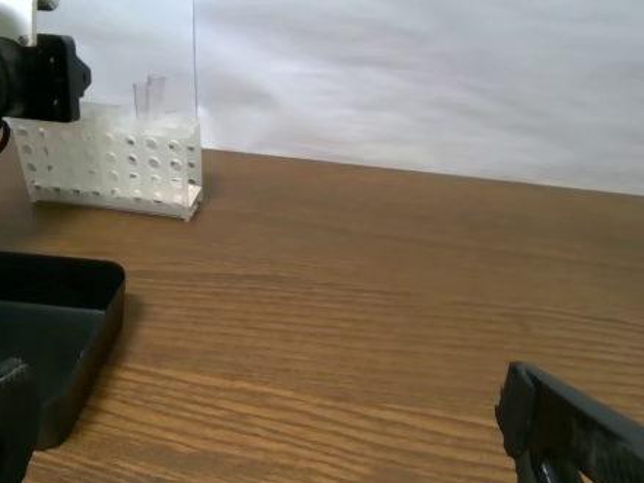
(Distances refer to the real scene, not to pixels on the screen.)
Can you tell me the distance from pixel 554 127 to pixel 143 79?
0.513 m

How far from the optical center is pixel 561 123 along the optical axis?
1.983ft

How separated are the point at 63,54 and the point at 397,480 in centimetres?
37.6

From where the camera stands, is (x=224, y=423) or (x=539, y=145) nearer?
(x=224, y=423)

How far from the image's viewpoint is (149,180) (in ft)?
1.520

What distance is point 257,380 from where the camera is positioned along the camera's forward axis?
12.60 inches

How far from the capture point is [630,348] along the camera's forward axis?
1.296ft

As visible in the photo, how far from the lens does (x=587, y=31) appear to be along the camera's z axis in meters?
0.550

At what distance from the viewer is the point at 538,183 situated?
2.123 feet

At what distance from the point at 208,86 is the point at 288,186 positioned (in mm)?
171

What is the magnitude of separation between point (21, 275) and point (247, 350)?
0.599 ft

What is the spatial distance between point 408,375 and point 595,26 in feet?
1.472

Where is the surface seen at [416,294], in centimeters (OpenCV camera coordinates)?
(8.0, 4.5, 42.3)

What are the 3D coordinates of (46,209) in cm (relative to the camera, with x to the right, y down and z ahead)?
(-29.0, -3.4, 47.3)

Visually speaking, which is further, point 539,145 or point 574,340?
point 539,145

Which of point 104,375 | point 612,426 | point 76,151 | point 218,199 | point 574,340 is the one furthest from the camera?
point 218,199

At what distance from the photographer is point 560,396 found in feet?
0.286

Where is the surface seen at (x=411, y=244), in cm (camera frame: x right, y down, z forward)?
(8.7, 0.3, 48.9)

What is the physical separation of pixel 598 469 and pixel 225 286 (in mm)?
346

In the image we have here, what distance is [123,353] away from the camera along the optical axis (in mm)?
322

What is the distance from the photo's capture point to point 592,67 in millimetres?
570

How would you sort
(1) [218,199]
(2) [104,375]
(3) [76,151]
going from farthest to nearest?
(1) [218,199] > (3) [76,151] > (2) [104,375]
